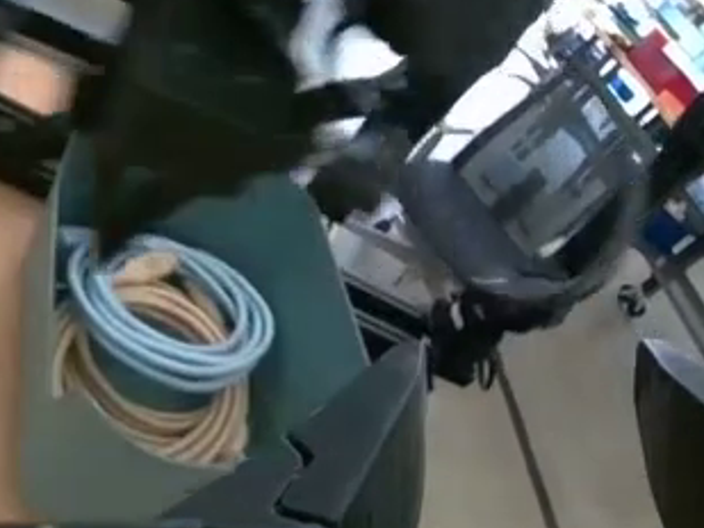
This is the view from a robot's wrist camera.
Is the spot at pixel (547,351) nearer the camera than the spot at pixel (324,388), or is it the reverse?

The spot at pixel (324,388).

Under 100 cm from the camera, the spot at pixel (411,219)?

No.

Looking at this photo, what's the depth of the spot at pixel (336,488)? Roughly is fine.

7 cm.

